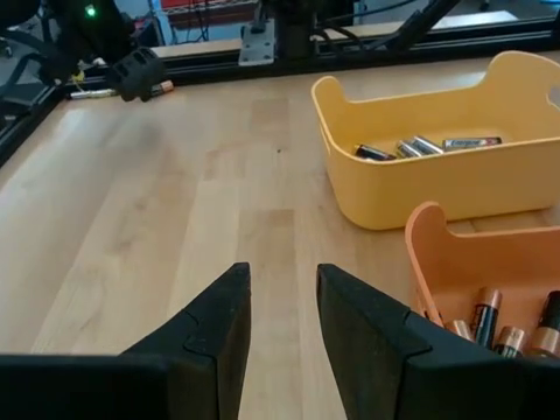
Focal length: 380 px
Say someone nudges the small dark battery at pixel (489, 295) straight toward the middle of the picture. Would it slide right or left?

Left.

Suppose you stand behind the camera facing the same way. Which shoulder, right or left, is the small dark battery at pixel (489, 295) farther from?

Left.

